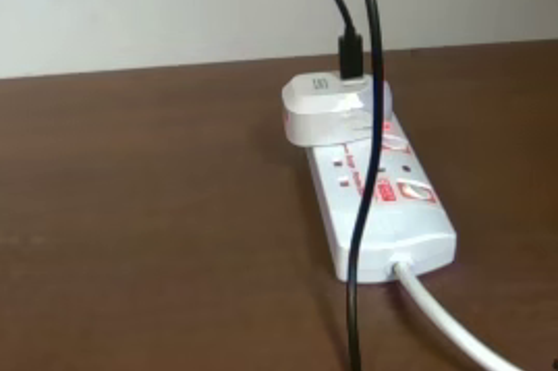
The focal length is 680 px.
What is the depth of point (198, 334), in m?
0.332
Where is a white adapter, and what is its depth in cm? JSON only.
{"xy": [330, 100], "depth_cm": 42.1}
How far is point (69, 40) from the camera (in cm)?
60.9
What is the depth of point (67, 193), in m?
0.451
